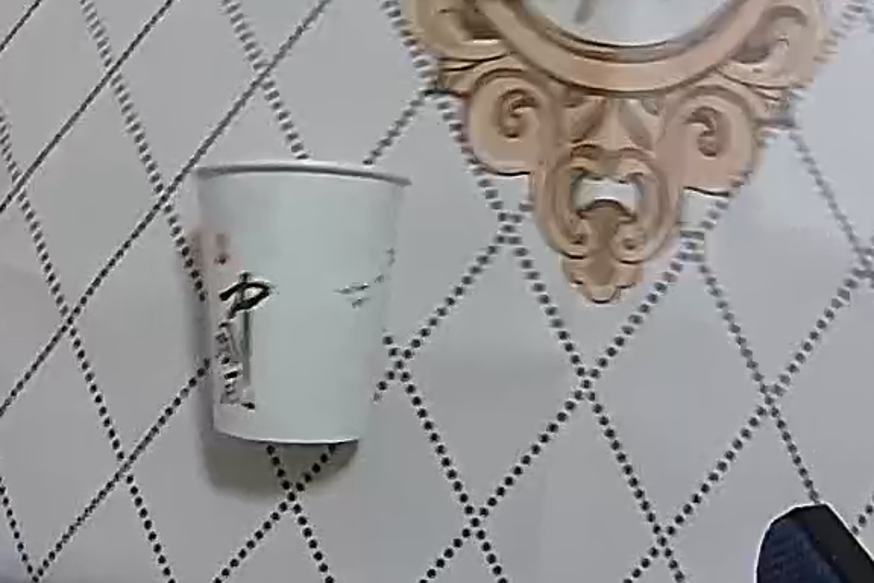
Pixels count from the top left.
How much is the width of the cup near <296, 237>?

About 5.9 centimeters, judging by the image.

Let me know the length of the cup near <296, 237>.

I'd put the cup near <296, 237> at 9.2 centimeters.

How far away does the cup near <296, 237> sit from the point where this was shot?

Estimated at 29.9 centimeters.

